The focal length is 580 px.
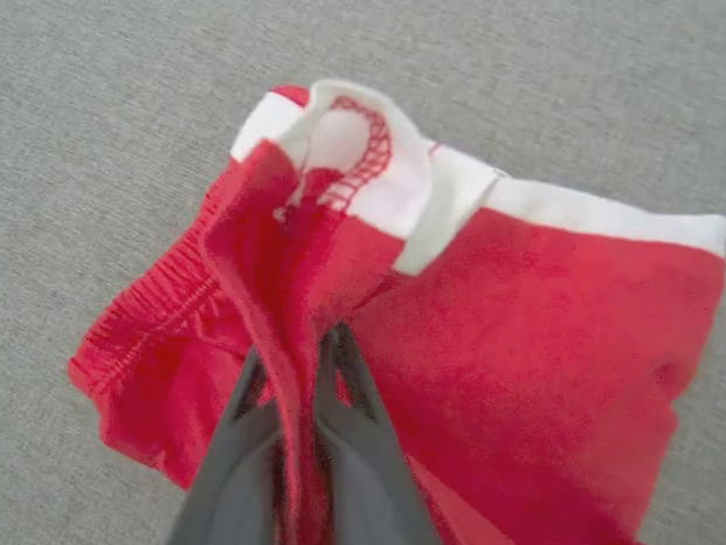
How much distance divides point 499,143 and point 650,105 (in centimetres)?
6.4

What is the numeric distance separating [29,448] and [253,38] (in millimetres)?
187

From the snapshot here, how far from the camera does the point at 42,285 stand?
211mm

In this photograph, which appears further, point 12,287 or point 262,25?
point 262,25

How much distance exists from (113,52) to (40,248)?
0.301 ft

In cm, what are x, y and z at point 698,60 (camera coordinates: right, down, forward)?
(13.9, -8.8, 24.9)

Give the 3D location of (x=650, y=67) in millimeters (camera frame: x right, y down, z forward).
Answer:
(118, -85, 246)

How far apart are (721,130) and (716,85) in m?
0.022

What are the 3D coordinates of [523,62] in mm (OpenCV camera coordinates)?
(65, -86, 243)

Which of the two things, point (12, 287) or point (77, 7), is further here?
point (77, 7)

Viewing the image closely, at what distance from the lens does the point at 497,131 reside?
230mm

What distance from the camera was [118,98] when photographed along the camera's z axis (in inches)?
9.09

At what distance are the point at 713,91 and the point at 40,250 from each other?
27.6 cm

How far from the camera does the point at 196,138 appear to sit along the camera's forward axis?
0.226 meters

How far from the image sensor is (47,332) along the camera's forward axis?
20.8 centimetres

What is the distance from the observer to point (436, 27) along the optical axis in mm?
248

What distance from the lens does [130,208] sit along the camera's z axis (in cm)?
21.7

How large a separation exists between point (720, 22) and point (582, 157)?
0.100m

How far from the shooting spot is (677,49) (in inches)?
9.86

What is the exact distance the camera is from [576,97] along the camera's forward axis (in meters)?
0.238

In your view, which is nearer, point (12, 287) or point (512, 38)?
point (12, 287)
